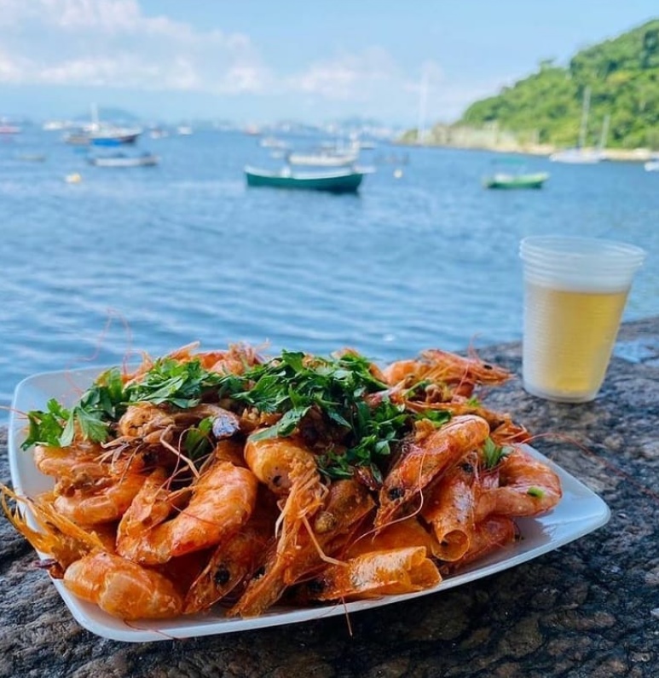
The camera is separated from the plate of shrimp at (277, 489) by 46.6 centimetres.
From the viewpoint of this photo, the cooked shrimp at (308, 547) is 45.2 centimetres away.
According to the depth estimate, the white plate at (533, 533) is 48.9 centimetres from the camera.
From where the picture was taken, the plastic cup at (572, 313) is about 66.7 centimetres away.
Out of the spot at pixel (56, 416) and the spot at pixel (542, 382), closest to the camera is the spot at pixel (56, 416).
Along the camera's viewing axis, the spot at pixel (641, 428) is 67.2 centimetres out.
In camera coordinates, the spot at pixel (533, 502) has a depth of 49.2 centimetres.
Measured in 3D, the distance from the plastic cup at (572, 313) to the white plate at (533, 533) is 21.2 centimetres.
